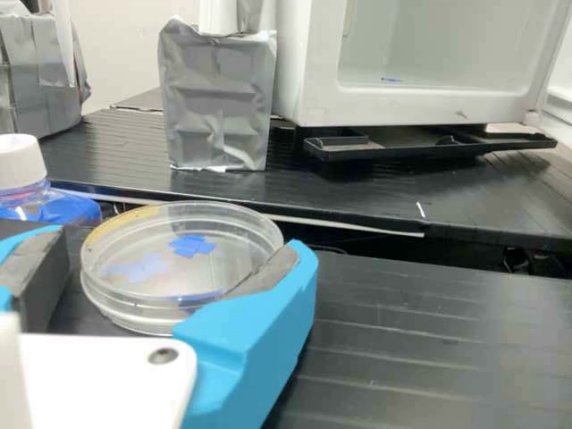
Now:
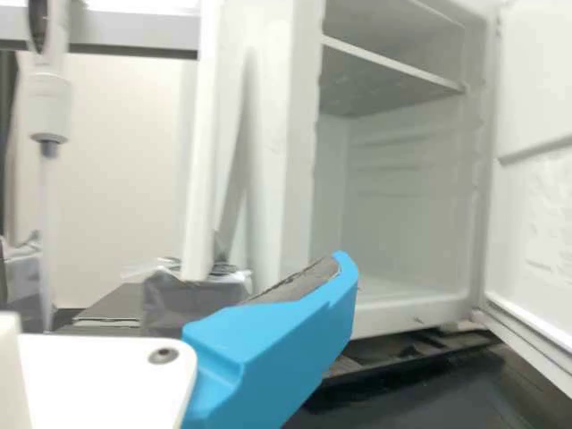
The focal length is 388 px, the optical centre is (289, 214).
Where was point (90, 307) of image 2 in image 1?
[127, 99]
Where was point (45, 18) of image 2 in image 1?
out of view
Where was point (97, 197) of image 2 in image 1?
out of view
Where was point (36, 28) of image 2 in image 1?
out of view
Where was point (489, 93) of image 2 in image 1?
out of view
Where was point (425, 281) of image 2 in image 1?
[479, 81]
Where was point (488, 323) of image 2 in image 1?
[542, 125]
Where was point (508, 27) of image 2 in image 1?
out of view
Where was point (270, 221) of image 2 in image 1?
out of view
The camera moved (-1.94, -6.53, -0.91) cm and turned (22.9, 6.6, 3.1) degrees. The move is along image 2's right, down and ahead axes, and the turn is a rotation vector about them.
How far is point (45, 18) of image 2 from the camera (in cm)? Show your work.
Match in image 1: out of view, so can't triangulate
Estimated depth ≈ 35.0 cm
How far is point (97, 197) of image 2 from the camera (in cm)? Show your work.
Match in image 1: out of view, so can't triangulate
Estimated depth ≈ 100.5 cm
